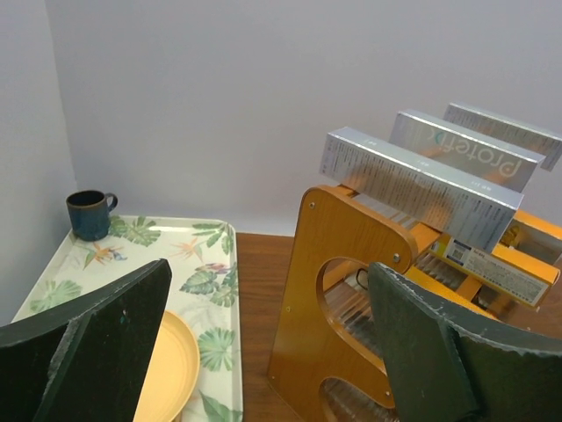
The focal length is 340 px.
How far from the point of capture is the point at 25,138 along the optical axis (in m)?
0.513

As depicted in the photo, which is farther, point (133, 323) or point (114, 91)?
point (114, 91)

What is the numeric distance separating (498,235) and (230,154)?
1.704 feet

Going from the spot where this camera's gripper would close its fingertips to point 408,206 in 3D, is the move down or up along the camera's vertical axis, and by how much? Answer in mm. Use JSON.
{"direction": "up", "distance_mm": 31}

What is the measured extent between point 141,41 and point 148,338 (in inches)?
23.01

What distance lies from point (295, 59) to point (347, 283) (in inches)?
15.80

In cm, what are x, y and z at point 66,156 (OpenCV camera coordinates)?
(-41.5, -10.9, 63.9)

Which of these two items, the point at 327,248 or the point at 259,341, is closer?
the point at 327,248

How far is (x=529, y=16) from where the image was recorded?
1.922 ft

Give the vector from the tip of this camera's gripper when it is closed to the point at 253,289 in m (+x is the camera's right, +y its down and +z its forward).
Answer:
(-0.050, 0.108, 0.451)

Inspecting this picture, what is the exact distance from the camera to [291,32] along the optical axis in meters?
0.574

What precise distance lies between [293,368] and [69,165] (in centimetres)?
57.1

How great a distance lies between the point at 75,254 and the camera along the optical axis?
599 millimetres

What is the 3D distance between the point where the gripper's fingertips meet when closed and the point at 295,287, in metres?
0.211

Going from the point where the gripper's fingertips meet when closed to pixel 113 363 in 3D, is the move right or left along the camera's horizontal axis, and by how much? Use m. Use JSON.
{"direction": "left", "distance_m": 0.042}

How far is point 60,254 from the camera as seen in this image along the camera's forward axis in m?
0.581

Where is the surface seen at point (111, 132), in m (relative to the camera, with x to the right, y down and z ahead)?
(-0.331, -0.154, 0.641)

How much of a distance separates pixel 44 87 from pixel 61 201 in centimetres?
20.3

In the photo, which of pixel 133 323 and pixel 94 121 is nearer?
pixel 133 323

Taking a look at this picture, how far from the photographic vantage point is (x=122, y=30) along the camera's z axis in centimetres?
55.3

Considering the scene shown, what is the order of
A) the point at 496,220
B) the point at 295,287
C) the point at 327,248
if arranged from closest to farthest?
the point at 496,220
the point at 327,248
the point at 295,287

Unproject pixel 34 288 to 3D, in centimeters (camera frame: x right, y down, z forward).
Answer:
(-38.1, 11.3, 51.1)

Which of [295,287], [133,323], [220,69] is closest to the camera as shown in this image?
[133,323]

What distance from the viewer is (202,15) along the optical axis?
55.1 centimetres

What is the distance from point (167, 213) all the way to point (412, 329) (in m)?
0.708

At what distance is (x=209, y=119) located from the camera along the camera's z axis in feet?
2.103

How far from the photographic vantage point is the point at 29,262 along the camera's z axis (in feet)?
1.803
